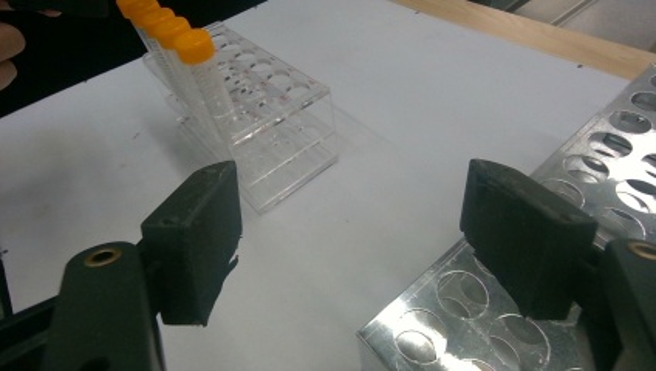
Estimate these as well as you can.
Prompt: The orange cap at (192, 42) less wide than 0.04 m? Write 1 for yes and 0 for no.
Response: 1

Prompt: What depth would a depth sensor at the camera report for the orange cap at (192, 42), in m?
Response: approx. 0.185 m

